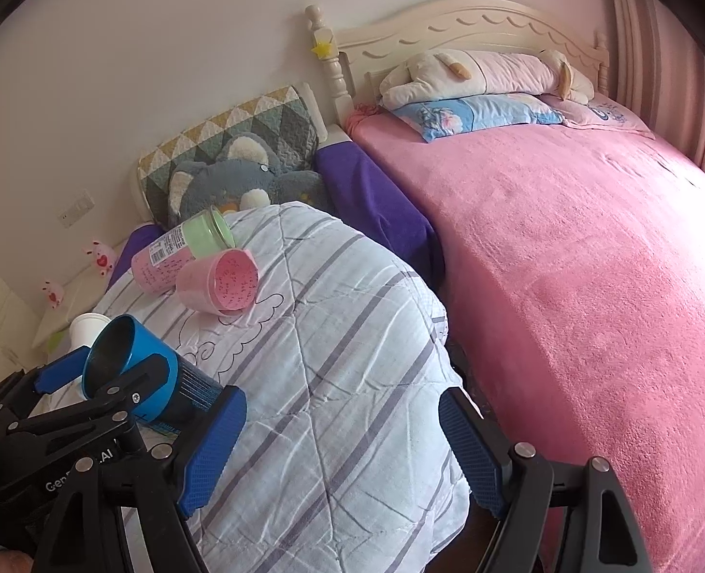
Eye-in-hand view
(1) How far off is the spot at pixel (477,221) from whoever took this picture? Tell me briefly.
Solution: The depth is 53.3 centimetres.
(2) What's the front-to-back distance from the cup located at (150,342) to the quilt located at (346,369), relative to the camera? Tell me briefly.
Solution: It's 6.6 centimetres deeper.
(3) Is the spot at pixel (413,235) more in the foreground than the spot at pixel (441,494)?
Solution: No.
